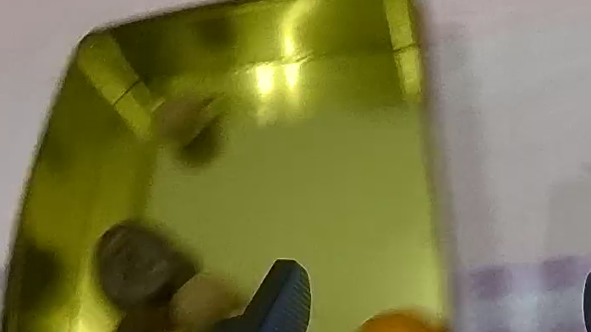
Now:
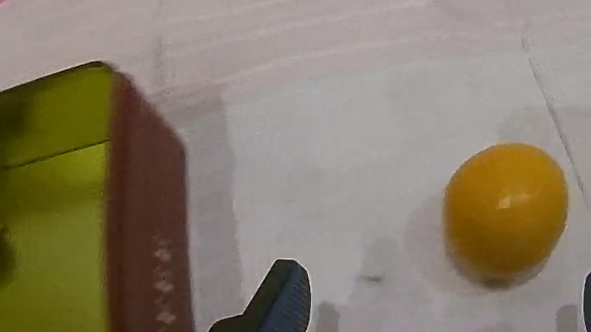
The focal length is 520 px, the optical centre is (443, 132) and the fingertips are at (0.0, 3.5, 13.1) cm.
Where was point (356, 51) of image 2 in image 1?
[561, 14]
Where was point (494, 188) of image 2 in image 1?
out of view
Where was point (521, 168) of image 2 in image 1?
out of view
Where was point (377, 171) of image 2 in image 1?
[586, 96]
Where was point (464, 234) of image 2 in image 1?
out of view
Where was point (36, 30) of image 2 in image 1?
out of view
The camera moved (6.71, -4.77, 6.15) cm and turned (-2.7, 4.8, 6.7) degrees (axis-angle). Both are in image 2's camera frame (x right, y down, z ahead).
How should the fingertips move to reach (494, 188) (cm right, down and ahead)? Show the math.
Match in image 1: out of view, so can't triangulate
Estimated depth ~ 13.8 cm
Right of the camera = (x - centre x) * depth / focal length = (494 - 443) * 13.8 / 520 = 1.4 cm
Down from the camera = (y - centre y) * depth / focal length = (188 - 132) * 13.8 / 520 = 1.5 cm
From the fingertips = (right, down, depth) - fingertips = (1.4, 1.5, 13.8) - (0.0, 3.5, 13.1) = (1.4, -2.0, 0.7) cm
Between the fingers? maybe
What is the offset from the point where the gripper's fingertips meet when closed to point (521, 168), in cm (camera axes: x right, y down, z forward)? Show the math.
Match in image 1: out of view, so can't triangulate
Estimated depth ~ 14.0 cm
Right of the camera = (x - centre x) * depth / focal length = (521 - 443) * 14.0 / 520 = 2.1 cm
Down from the camera = (y - centre y) * depth / focal length = (168 - 132) * 14.0 / 520 = 1.0 cm
From the fingertips = (right, down, depth) - fingertips = (2.1, 1.0, 14.0) - (0.0, 3.5, 13.1) = (2.1, -2.5, 0.9) cm
Between the fingers? no
